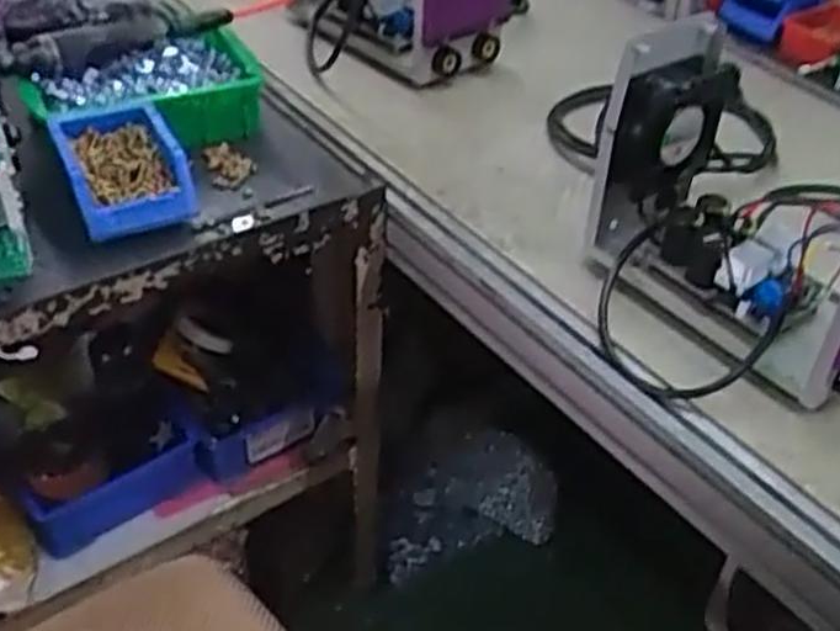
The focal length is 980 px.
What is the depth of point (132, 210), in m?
0.972
